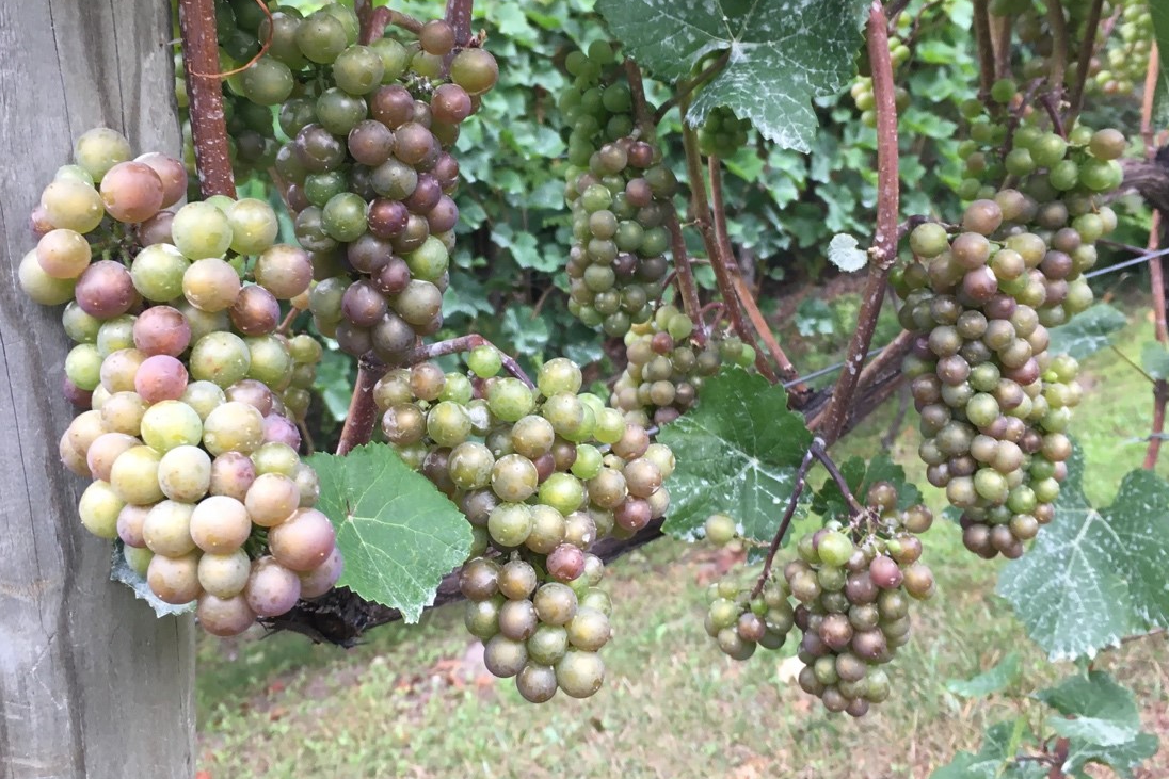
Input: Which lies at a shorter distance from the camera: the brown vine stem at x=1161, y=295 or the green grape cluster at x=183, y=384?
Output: green grape cluster
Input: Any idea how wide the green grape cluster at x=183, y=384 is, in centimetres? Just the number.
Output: 7.6
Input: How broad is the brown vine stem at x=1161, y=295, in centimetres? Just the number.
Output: 0.8
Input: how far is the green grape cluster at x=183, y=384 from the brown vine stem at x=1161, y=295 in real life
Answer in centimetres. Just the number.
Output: 67.8
